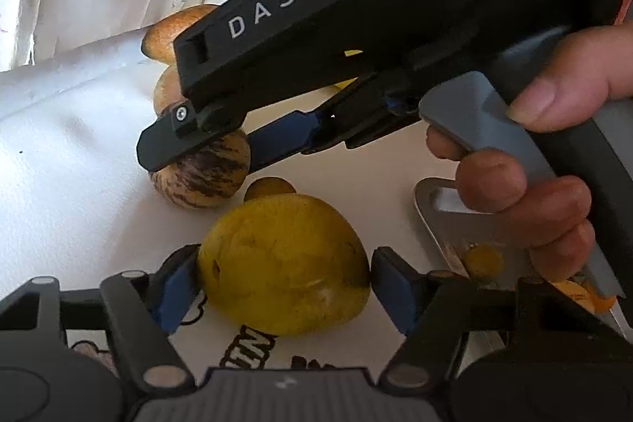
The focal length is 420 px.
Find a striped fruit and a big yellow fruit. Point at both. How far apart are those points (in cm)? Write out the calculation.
Striped fruit: pixel (202, 173), depth ~ 16.7 cm
Big yellow fruit: pixel (283, 265), depth ~ 12.6 cm
Difference in the image plane ~ 4.3 cm
Depth difference = 16.7 - 12.6 = 4.1 cm
Distance = sqrt(difference in the image plane**2 + depth difference**2) = sqrt(4.3**2 + 4.1**2) = 5.9 cm
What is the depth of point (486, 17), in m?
0.102
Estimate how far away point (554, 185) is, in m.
0.098
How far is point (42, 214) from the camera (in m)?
0.150
